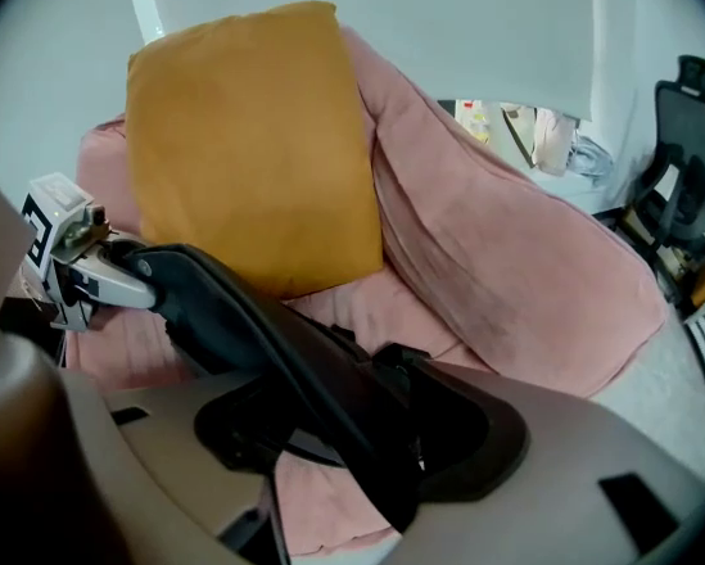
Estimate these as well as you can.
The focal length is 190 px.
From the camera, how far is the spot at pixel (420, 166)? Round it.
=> The spot at pixel (420, 166) sits about 20 centimeters away.
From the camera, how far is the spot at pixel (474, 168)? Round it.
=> The spot at pixel (474, 168) sits about 17 centimeters away.
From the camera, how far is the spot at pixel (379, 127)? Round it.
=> The spot at pixel (379, 127) sits about 22 centimeters away.
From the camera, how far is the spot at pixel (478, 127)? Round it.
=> The spot at pixel (478, 127) sits about 43 centimeters away.
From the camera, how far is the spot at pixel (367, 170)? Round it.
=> The spot at pixel (367, 170) sits about 22 centimeters away.
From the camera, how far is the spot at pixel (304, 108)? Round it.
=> The spot at pixel (304, 108) sits about 17 centimeters away.
